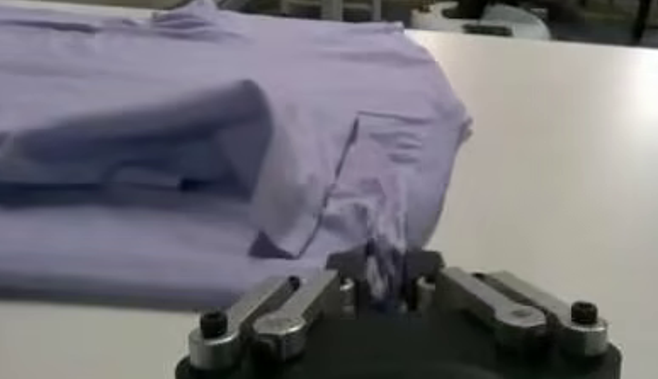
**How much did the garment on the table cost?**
The photo can't show what the garment cost.

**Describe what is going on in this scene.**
A gripper with metal linkages and dark jaws is at the bottom of the view, pinching part of a light purple garment. The garment is spread across a pale tabletop, with some blurry objects in the background beyond the table's far edge.

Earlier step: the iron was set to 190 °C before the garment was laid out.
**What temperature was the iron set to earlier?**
190 °C

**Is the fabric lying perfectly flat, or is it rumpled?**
It is rumpled, with raised folds and creases.

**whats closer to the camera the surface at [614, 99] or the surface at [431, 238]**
the surface at [431, 238]

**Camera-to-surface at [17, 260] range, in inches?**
approx. 9.5in

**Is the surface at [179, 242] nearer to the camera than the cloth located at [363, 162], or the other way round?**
the surface at [179, 242]

